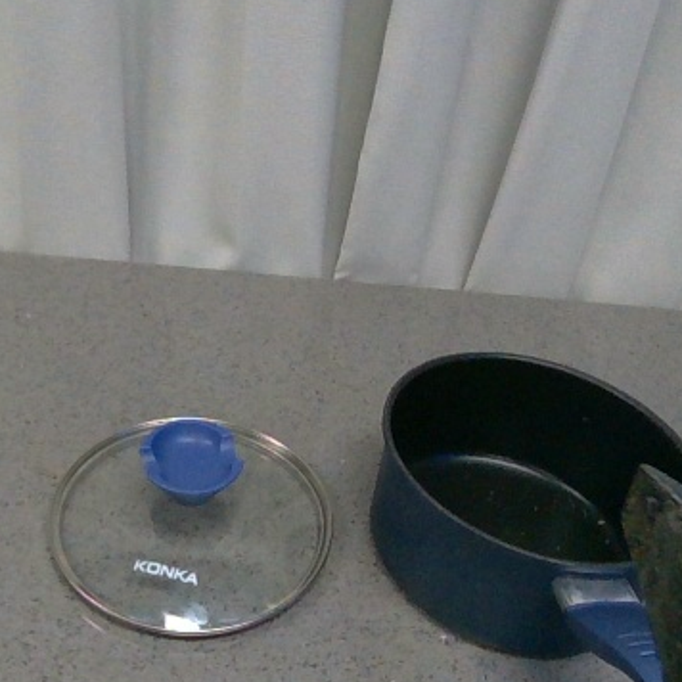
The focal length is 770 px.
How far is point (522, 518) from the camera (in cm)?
47.9
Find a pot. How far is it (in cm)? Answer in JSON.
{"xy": [512, 453], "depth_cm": 51.1}
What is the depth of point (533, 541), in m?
0.464
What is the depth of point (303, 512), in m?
0.476
